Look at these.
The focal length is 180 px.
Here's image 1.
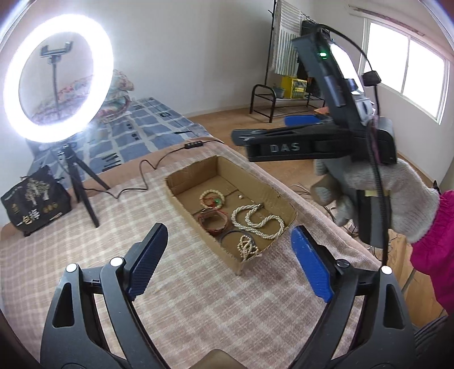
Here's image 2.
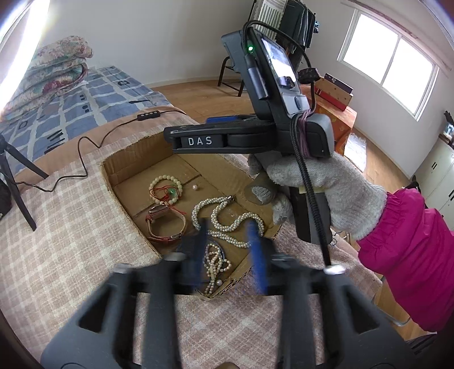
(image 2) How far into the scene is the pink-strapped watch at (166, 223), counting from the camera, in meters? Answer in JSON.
{"estimate_m": 0.25}
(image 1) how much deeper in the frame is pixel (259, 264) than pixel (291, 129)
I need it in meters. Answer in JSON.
{"estimate_m": 0.16}
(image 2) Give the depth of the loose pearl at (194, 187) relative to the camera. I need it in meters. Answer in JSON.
{"estimate_m": 0.31}
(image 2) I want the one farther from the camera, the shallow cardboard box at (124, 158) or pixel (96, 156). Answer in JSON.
{"estimate": "pixel (96, 156)"}
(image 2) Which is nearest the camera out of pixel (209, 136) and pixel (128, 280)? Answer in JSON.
{"estimate": "pixel (128, 280)"}
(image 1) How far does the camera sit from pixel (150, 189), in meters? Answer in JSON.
{"estimate_m": 0.44}
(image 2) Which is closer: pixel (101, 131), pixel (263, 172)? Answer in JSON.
{"estimate": "pixel (263, 172)"}
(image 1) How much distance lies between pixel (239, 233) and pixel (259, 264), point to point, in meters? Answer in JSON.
{"estimate_m": 0.08}
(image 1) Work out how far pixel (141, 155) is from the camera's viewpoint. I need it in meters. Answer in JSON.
{"estimate_m": 0.59}
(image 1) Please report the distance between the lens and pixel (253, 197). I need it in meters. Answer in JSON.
{"estimate_m": 0.42}
